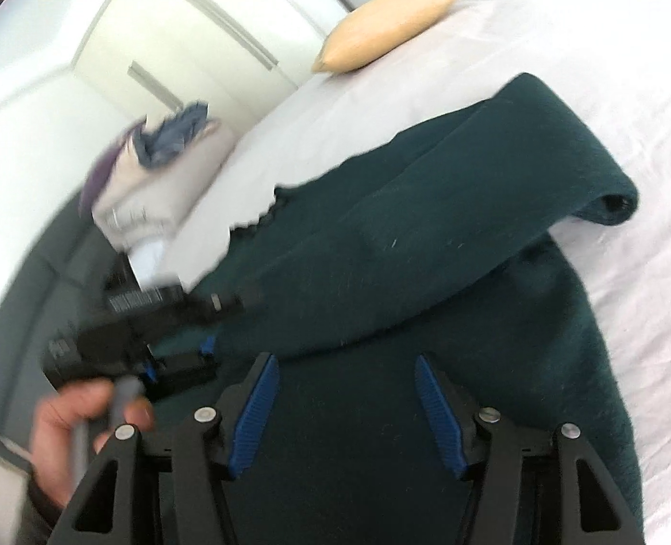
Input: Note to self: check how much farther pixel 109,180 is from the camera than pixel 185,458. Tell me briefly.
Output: The gap is 95.3 centimetres.
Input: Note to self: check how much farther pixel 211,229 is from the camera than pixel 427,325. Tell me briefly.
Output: The gap is 54.2 centimetres.
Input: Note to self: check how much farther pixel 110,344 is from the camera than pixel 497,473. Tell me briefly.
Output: The gap is 7.0 centimetres.
